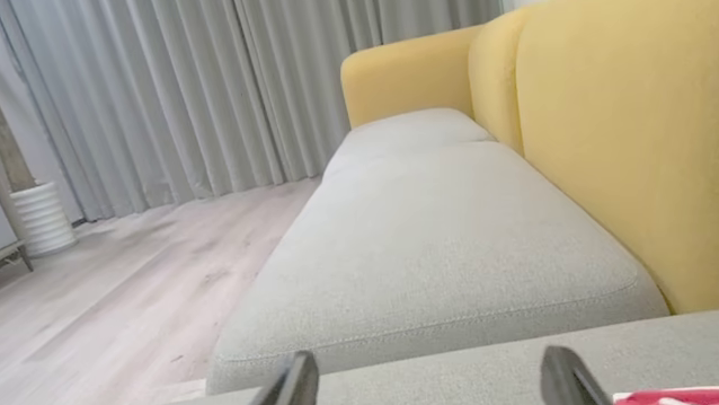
depth reading for point [195, 8]: 377 cm
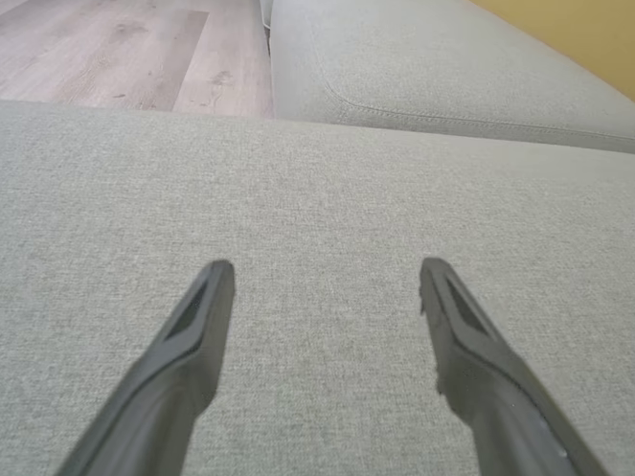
depth reading for point [621, 158]: 46 cm
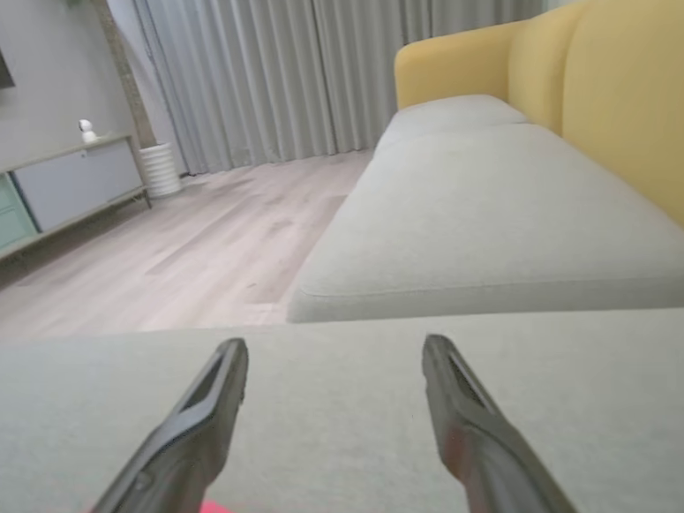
depth reading for point [0, 227]: 200 cm
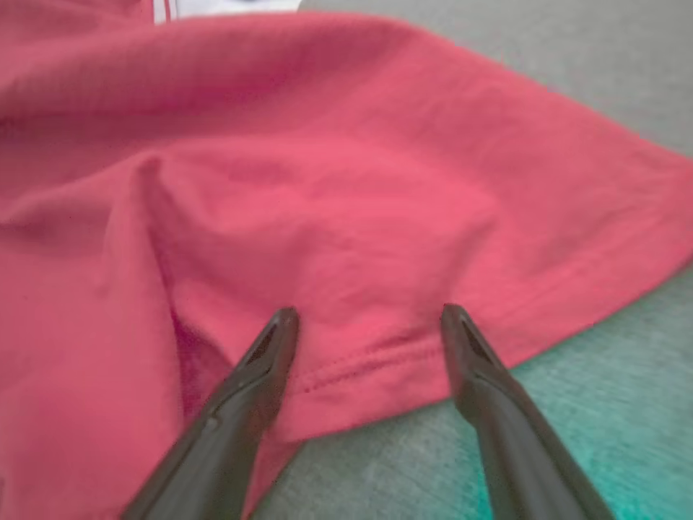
depth reading for point [275, 279]: 11 cm
